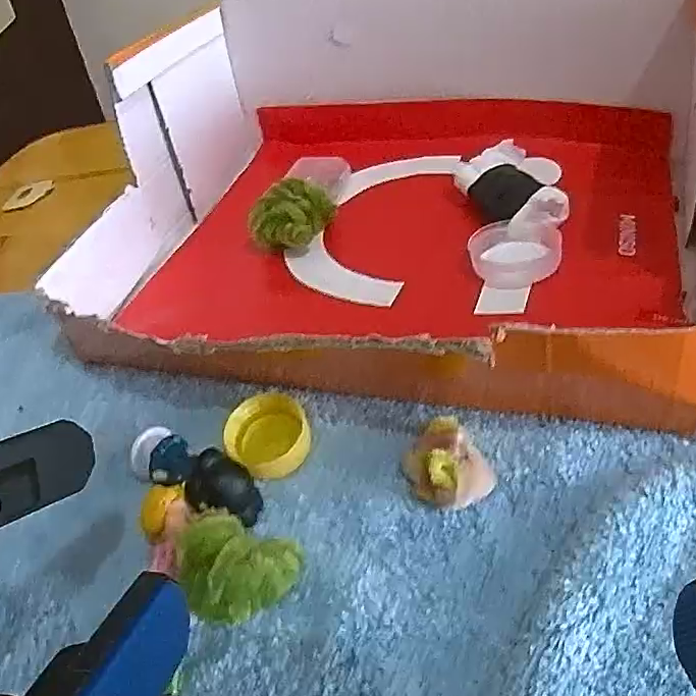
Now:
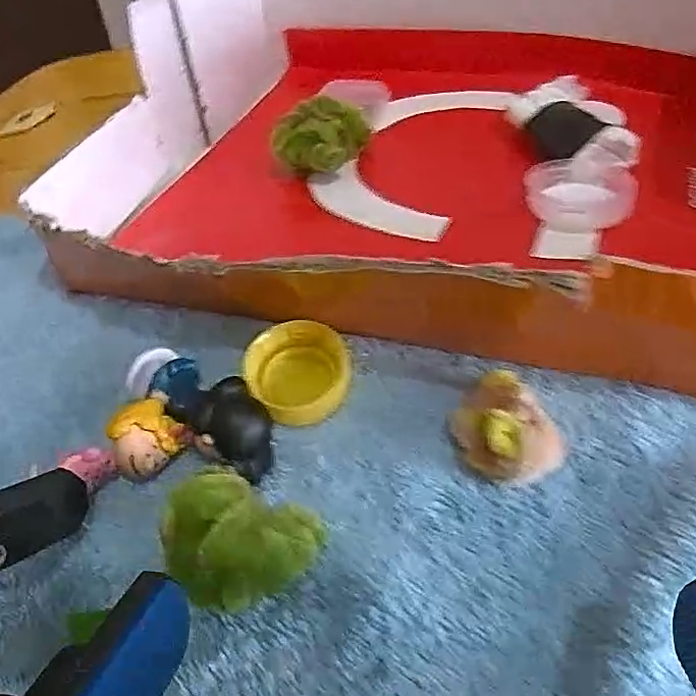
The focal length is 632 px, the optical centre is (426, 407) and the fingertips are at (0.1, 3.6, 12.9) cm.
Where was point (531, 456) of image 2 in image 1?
[465, 485]
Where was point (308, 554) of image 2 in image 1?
[292, 572]
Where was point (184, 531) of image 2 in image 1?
[195, 564]
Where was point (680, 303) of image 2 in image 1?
[574, 355]
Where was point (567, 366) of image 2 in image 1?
[500, 407]
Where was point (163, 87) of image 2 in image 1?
[151, 175]
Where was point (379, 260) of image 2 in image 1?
[332, 337]
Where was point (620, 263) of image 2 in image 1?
[514, 329]
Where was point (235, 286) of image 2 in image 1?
[222, 359]
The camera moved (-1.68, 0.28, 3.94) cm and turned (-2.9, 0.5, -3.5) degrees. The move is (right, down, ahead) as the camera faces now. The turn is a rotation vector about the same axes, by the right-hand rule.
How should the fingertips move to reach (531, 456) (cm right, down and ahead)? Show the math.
In image 1: (465, 485)
Lens distortion: small
Corrected for the turn = (465, 485) rotated by (2.9, -0.5, 3.5) degrees = (455, 455)
Parallax in x = 455 - 531 = -76 px
Pixels from centre = 455 - 426 = 29 px
Depth = (focal length * move right - pixels from centre * move ahead) / parallax = (632 * (-1.68) - 29 * 3.94) / (-76) = (-1061.76 - 114.26) / (-76) = -1176.02 / (-76) = 15.5 cm
Right of the camera = (x - centre x) * depth / focal length = (531 - 426) * 15.5 / 632 = 2.6 cm
Down from the camera = (y - centre y) * depth / focal length = (456 - 407) * 15.5 / 632 = 1.2 cm
Offset = (right, down, depth) - fingertips = (2.6, 1.2, 15.5) - (0.1, 3.6, 12.9) = (2.5, -2.4, 2.6) cm
If I closed now, would that point be between the fingertips? no
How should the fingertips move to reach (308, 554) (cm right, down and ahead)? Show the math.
In image 1: (292, 572)
Lens distortion: too large to triangulate
Estimated depth ≈ 14.6 cm
Right of the camera = (x - centre x) * depth / focal length = (308 - 426) * 14.6 / 632 = -2.7 cm
Down from the camera = (y - centre y) * depth / focal length = (554 - 407) * 14.6 / 632 = 3.4 cm
Offset = (right, down, depth) - fingertips = (-2.7, 3.4, 14.6) - (0.1, 3.6, 12.9) = (-2.8, -0.2, 1.7) cm
If I closed now, would that point be between the fingertips? no
